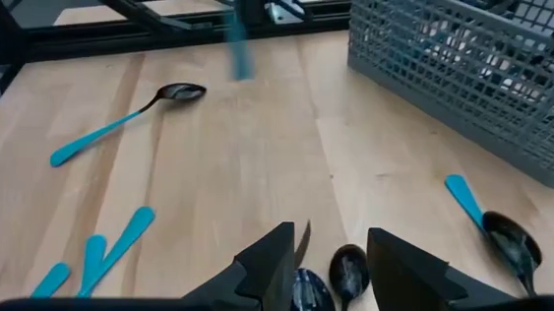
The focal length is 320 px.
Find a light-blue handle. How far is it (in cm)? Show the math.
Location: (456, 183)
Endpoints: (450, 175), (481, 219)
Apparent size = √((481 − 450)² + (219 − 175)²) = 54 px
True size ≈ 5.3 cm
Distance = focal length × true size / apparent size = 320 × 5.3 / 54 = 31.4 cm
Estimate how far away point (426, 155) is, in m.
0.351
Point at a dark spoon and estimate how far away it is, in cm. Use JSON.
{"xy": [513, 241], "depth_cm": 27.0}
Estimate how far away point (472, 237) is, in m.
0.287
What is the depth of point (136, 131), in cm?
38.8
